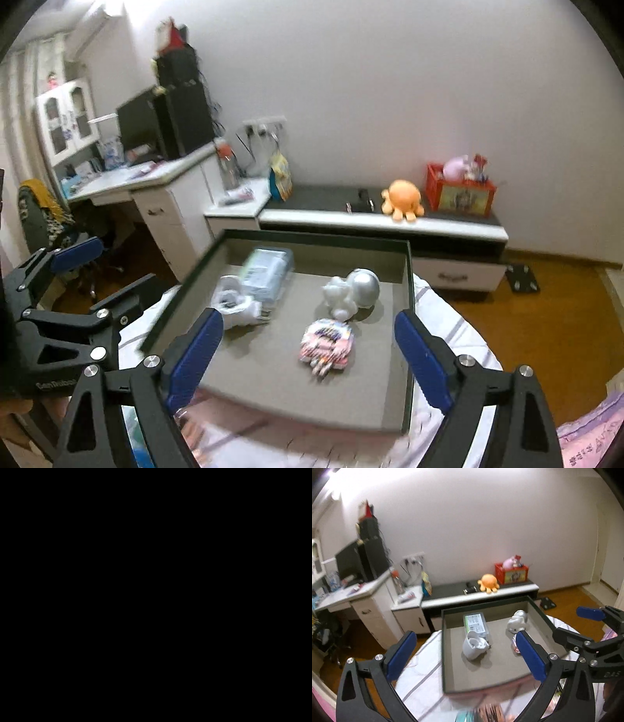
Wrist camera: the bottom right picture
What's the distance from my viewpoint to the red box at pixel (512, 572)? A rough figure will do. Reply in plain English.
The camera's distance to the red box at pixel (512, 572) comes out to 1.12 metres.
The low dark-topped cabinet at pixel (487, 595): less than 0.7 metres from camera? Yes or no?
no
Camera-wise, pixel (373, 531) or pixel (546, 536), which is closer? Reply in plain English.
Looking at pixel (373, 531) and pixel (546, 536), the camera sits closer to pixel (373, 531).
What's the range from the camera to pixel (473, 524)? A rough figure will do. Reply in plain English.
From where the picture was taken, pixel (473, 524) is about 1.03 metres away.
